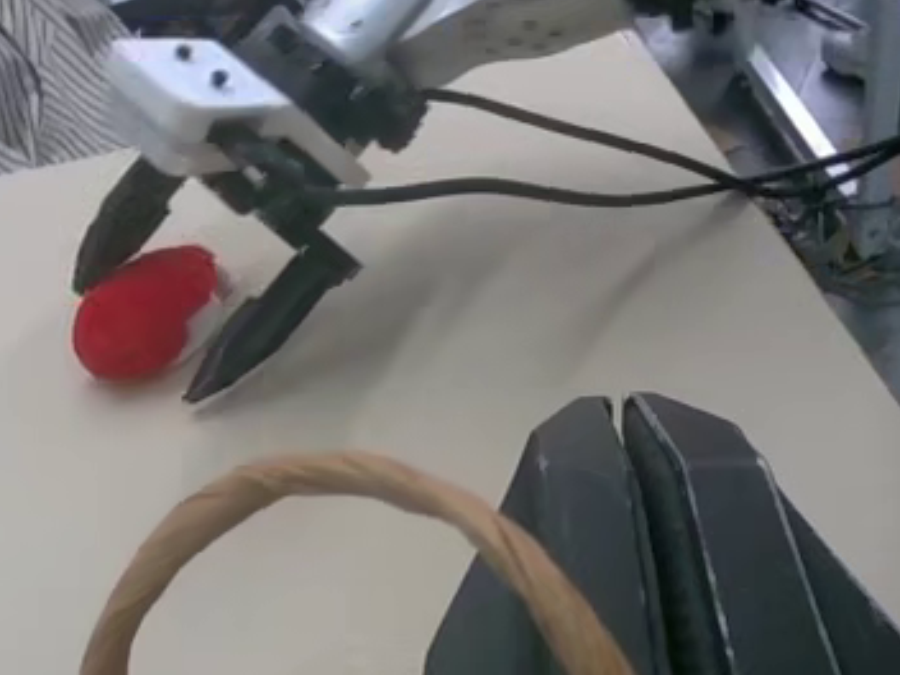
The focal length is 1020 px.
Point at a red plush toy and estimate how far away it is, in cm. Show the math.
Pixel: (154, 315)
Endpoints: (81, 363), (218, 268)
Apparent size = √((218 − 81)² + (363 − 268)²) = 167 px
Real size ≈ 6.9 cm
Depth = focal length × real size / apparent size = 1020 × 6.9 / 167 = 42.1 cm
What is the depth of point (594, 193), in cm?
46.6
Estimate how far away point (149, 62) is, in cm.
33.7
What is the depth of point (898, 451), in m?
0.337
